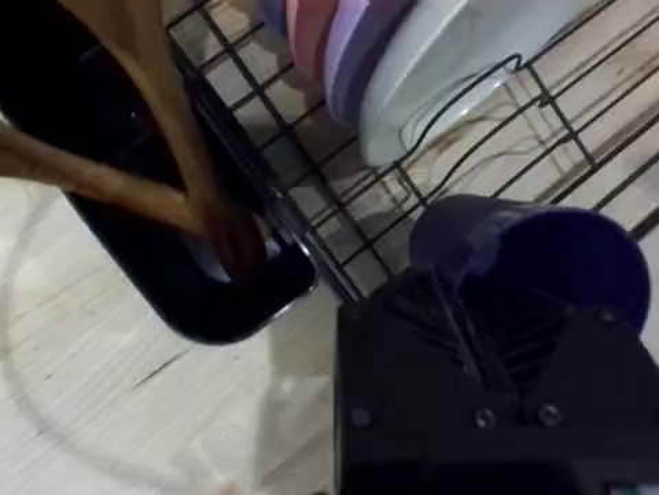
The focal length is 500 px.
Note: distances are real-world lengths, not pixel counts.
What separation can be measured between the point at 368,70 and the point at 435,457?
6.10 inches

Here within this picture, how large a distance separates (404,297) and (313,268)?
35 mm

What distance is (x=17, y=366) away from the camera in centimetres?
27.6

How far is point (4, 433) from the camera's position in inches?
10.79

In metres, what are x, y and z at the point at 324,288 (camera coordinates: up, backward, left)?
(-0.025, -0.311, 0.003)

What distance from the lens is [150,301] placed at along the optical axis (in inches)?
6.54

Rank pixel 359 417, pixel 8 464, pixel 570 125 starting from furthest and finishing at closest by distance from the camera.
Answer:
pixel 570 125
pixel 8 464
pixel 359 417

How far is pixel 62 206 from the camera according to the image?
282 millimetres

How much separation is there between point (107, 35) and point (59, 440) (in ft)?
0.782

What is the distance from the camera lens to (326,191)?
0.308m

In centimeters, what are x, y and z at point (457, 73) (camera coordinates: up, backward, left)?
(9.8, -28.3, -7.2)

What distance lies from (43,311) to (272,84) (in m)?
0.185

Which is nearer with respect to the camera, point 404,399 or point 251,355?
point 404,399

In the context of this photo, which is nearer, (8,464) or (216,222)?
(216,222)

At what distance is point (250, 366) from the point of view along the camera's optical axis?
301mm

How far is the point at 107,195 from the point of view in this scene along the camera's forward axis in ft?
0.551

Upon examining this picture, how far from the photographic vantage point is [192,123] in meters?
0.172

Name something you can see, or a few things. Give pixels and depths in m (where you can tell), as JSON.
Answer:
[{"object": "black utensil holder", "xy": [107, 121], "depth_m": 0.252}, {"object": "cup", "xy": [536, 255], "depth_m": 0.216}, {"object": "rack wires", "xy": [343, 235]}]
